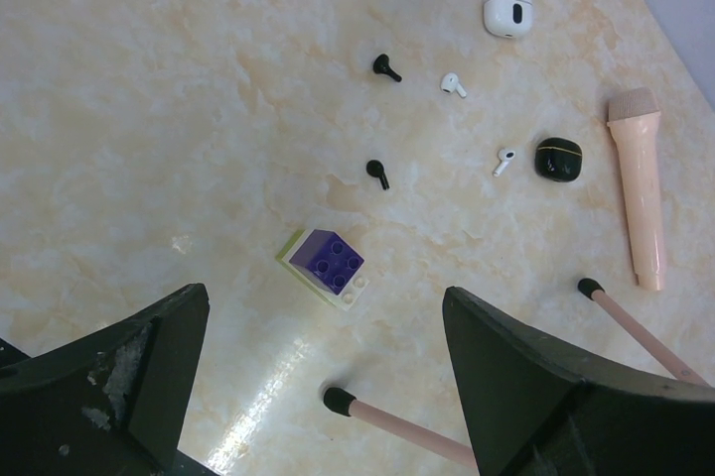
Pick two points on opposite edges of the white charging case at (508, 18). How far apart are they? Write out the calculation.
Real size ≈ 5.0 cm
Opposite edges: (484, 18), (532, 18)
Size in pixels = 532 - 484 = 48 px
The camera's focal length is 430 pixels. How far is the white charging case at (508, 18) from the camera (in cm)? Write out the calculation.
Distance from the camera = focal length * real size / size in pixels = 430 * 5.0 / 48 = 44.8 cm
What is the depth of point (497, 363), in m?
0.10
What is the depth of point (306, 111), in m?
0.36
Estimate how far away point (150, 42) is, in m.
0.32
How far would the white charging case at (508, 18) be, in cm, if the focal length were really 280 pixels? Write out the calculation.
Distance from the camera = focal length * real size / size in pixels = 280 * 5.0 / 48 = 29.2 cm
